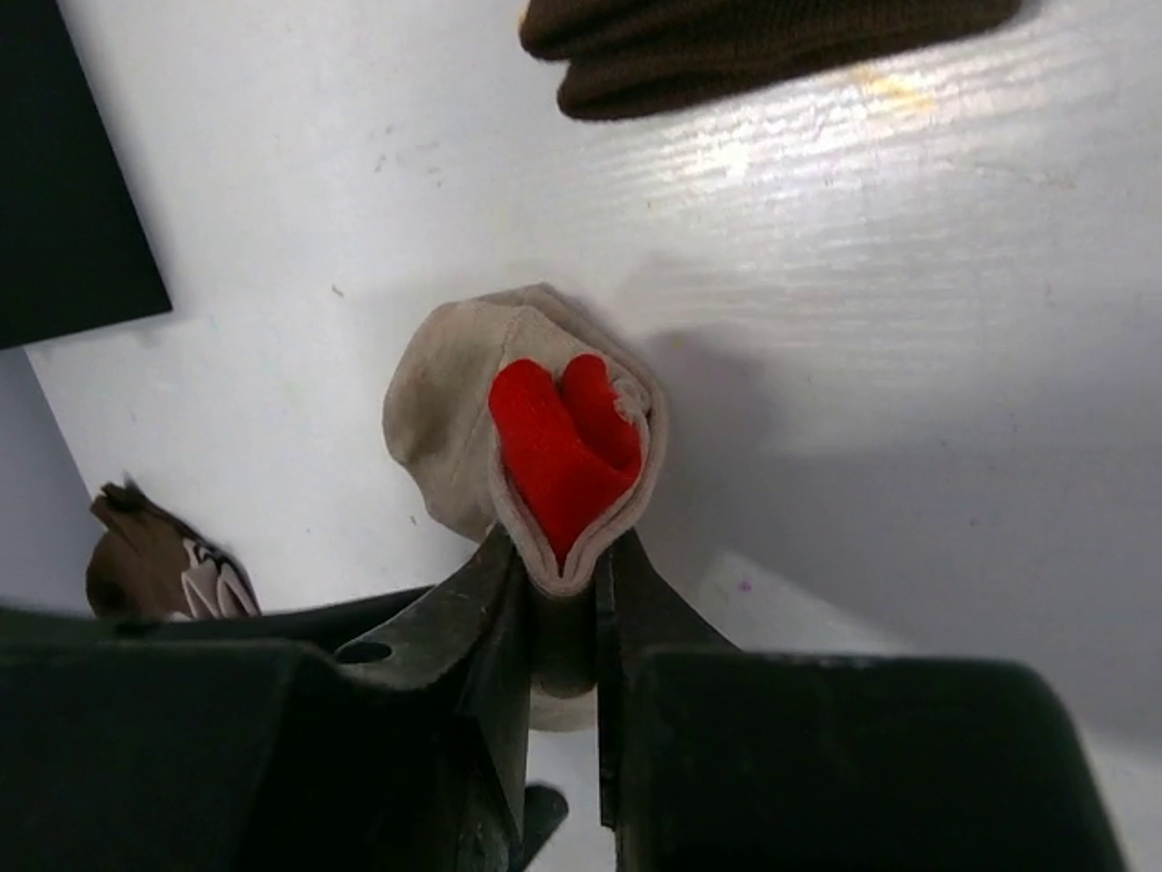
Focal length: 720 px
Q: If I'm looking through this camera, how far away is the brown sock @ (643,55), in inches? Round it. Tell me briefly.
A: In camera coordinates, the brown sock @ (643,55) has a depth of 4 inches.
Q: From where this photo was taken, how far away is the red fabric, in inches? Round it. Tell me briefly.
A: The red fabric lies at roughly 4 inches from the camera.
